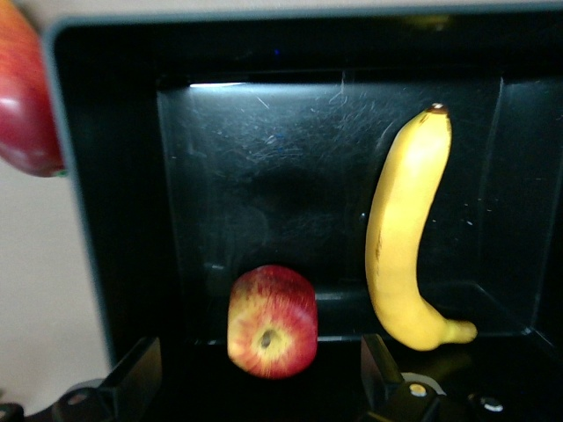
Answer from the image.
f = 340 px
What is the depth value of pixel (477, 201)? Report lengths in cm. 26 cm.
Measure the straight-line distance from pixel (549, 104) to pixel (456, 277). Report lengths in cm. 14 cm.
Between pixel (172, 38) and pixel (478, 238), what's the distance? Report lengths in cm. 26 cm.
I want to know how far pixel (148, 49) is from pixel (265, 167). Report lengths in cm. 11 cm.
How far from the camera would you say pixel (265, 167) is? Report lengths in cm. 25 cm.
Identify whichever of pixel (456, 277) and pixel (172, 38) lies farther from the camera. Pixel (456, 277).
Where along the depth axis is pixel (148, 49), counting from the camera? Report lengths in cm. 18 cm.
